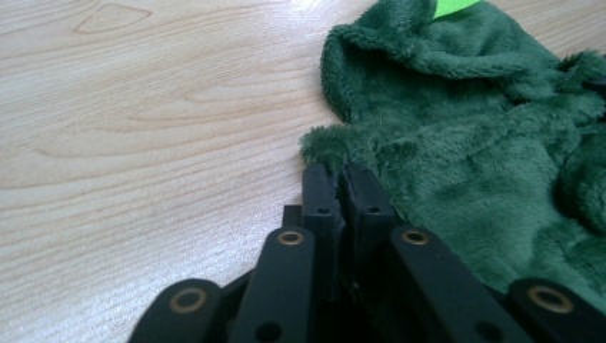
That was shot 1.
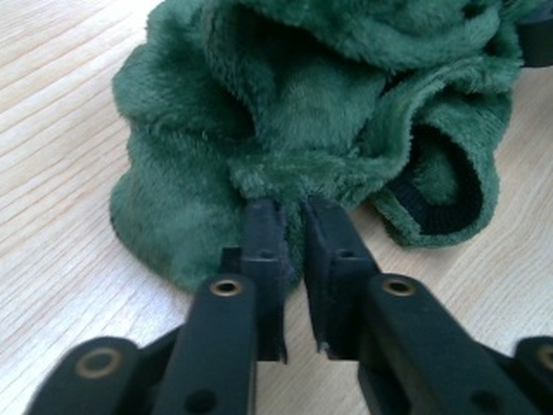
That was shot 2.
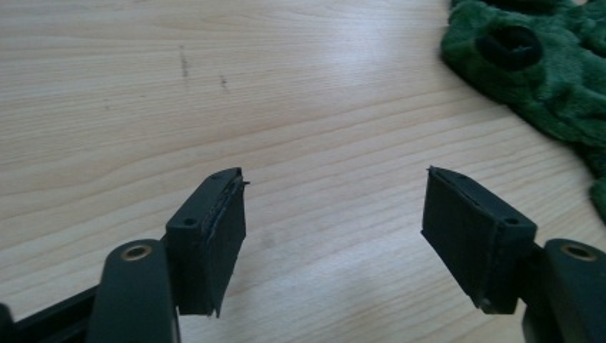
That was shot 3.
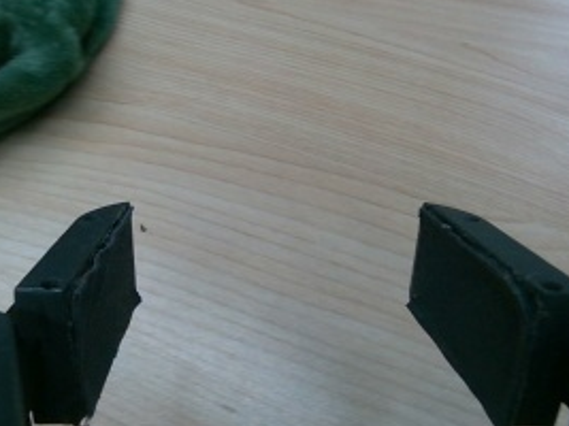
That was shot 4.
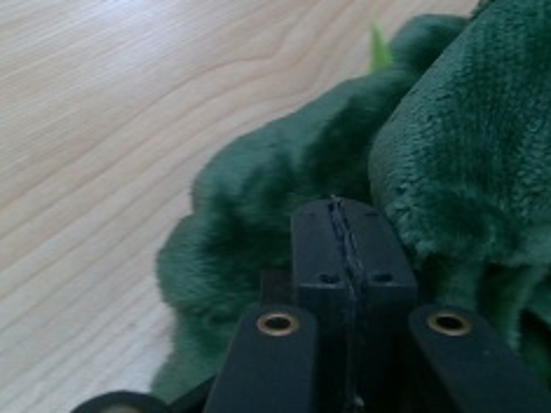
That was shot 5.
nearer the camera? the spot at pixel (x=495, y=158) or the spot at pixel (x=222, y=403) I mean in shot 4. the spot at pixel (x=222, y=403)
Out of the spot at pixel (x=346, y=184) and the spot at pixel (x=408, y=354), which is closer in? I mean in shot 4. the spot at pixel (x=408, y=354)
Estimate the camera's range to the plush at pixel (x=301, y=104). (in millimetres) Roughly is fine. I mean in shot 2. 106mm
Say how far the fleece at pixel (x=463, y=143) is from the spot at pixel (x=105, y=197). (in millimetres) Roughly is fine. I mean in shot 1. 120mm
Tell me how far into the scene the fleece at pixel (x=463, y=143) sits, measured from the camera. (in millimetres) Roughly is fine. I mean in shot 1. 98mm
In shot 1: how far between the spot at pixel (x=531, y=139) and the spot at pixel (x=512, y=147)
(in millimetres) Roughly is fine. 9mm
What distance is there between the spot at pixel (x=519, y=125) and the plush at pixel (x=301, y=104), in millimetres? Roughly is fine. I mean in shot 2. 135mm
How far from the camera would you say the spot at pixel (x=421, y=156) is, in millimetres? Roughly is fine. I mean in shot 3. 173mm
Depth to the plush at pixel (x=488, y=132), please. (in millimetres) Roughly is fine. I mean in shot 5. 96mm
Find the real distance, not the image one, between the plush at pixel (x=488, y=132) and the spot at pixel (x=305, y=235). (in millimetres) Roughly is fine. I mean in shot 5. 40mm
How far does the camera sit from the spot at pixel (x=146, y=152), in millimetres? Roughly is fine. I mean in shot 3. 155mm
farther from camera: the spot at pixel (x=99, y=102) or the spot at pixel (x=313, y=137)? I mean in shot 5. the spot at pixel (x=99, y=102)
